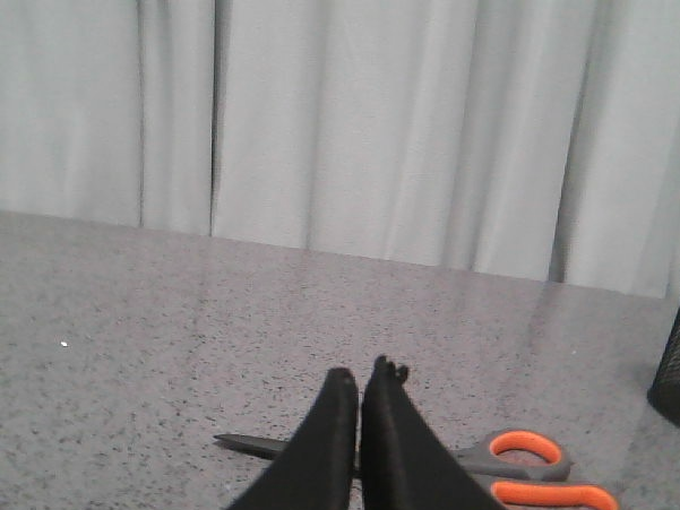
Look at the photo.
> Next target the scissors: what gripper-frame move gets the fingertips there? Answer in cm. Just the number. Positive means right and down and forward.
(8.4, 13.4, 12.0)
